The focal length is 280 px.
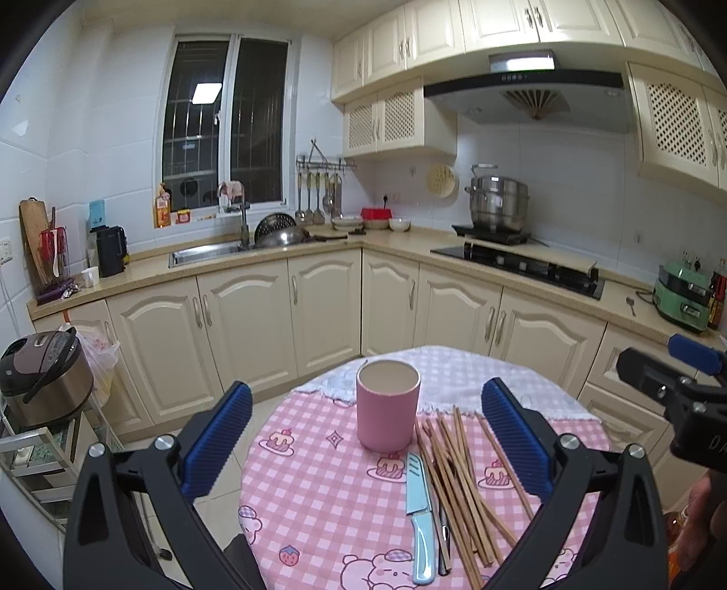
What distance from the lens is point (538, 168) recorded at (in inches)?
44.52

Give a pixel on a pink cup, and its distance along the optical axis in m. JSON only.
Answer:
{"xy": [388, 410], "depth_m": 0.316}

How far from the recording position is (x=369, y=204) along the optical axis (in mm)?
2132

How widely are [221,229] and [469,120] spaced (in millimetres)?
1648

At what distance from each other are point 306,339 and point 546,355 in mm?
1137

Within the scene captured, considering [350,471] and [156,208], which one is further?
[156,208]

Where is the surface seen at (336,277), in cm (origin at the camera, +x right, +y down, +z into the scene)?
(-15.4, -13.5, 145.6)

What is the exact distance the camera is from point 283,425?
1.264 feet

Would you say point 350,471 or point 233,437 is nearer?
point 233,437

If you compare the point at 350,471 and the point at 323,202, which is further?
the point at 323,202

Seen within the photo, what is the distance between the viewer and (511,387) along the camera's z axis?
459mm

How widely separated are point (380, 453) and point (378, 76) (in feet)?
5.84

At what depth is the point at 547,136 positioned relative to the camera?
1.02 metres

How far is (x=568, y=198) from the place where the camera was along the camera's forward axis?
1.05 metres

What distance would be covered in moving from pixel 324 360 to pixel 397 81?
171.0 cm

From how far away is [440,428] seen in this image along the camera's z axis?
385mm

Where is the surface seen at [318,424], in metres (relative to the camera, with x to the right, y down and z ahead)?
(-0.073, 0.184, 0.394)

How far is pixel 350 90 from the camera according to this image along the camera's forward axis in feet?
4.76
